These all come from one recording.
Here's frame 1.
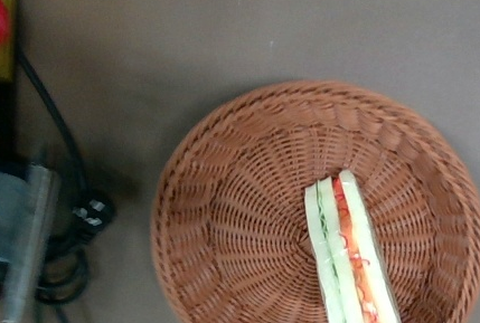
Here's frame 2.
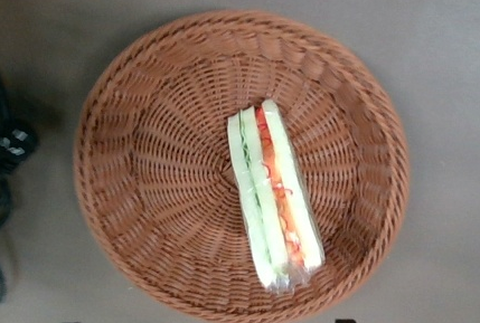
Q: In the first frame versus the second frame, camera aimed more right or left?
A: left
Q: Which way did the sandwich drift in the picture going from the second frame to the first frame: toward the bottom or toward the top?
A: toward the bottom
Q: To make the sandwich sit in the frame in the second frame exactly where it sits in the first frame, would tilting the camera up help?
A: yes
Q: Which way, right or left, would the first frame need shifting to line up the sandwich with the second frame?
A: left
